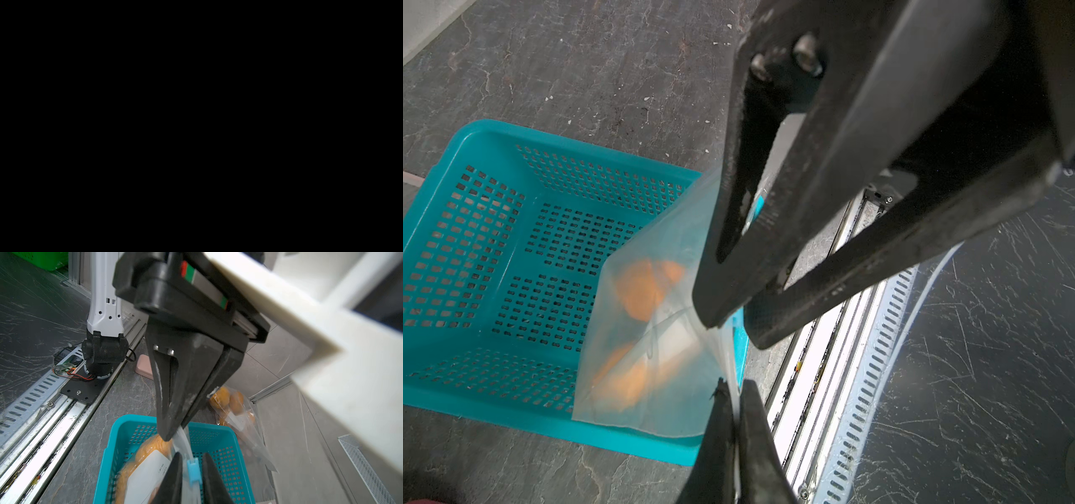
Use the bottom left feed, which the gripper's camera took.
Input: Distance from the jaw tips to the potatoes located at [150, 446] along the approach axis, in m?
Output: approximately 0.091 m
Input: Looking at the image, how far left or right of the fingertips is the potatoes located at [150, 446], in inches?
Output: left 2.8 in
